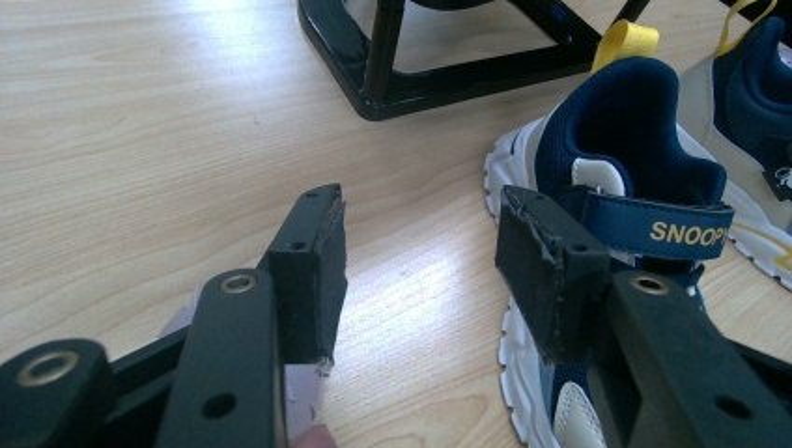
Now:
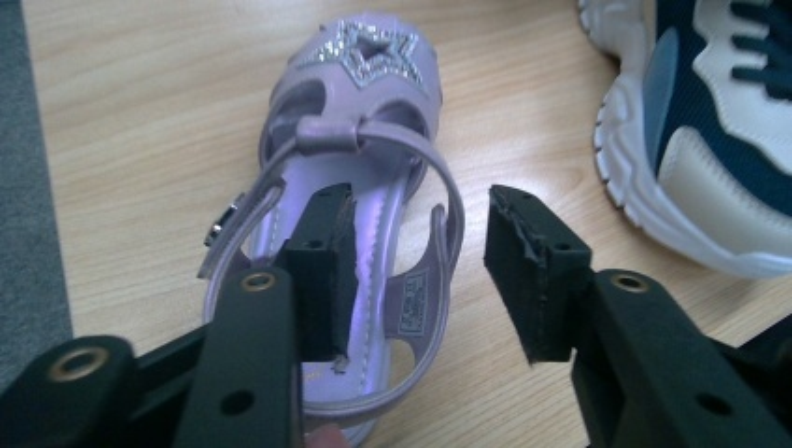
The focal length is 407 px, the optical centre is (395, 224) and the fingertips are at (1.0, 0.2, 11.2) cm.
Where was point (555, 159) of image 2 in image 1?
[458, 386]
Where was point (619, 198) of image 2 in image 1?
[522, 435]
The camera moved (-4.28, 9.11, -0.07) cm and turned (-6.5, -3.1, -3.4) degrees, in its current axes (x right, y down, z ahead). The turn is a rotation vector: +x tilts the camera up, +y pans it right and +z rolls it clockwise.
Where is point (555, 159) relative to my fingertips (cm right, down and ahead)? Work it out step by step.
Match in image 1: (458, 386)
Lens distortion: small
Without the rotation = (458, 386) rotated by (6.5, 3.1, 3.4) degrees = (470, 340)
Disparity in y = 340 - 159 = 181 px
Pixels from centre = 340 - 224 = 116 px
Depth = (focal length · move down - pixels from centre · move ahead) / disparity = (407 · 9.11 - 116 · (-0.07)) / 181 = (3707.77 - (-8.12)) / 181 = 3715.89 / 181 = 20.5 cm
Right of the camera = (x - centre x) · depth / focal length = (555 - 395) · 20.5 / 407 = 8.1 cm
Down from the camera = (y - centre y) · depth / focal length = (159 - 224) · 20.5 / 407 = -3.3 cm
From the fingertips = (right, down, depth) - fingertips = (8.1, -3.3, 20.5) - (1.0, 0.2, 11.2) = (7.1, -3.5, 9.3) cm
Would closing now pinch that exact spot? no
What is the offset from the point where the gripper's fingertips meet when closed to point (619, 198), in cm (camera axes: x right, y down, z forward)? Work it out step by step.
Match in image 1: (522, 435)
Lens distortion: small
Without the rotation = (522, 435) rotated by (6.5, 3.1, 3.4) degrees = (528, 390)
Disparity in y = 390 - 198 = 192 px
Pixels from centre = 390 - 224 = 166 px
Depth = (focal length · move down - pixels from centre · move ahead) / disparity = (407 · 9.11 - 166 · (-0.07)) / 192 = (3707.77 - (-11.62)) / 192 = 3719.39 / 192 = 19.4 cm
Right of the camera = (x - centre x) · depth / focal length = (619 - 395) · 19.4 / 407 = 10.7 cm
Down from the camera = (y - centre y) · depth / focal length = (198 - 224) · 19.4 / 407 = -1.2 cm
From the fingertips = (right, down, depth) - fingertips = (10.7, -1.2, 19.4) - (1.0, 0.2, 11.2) = (9.7, -1.4, 8.2) cm
Would closing now pinch that exact spot? no
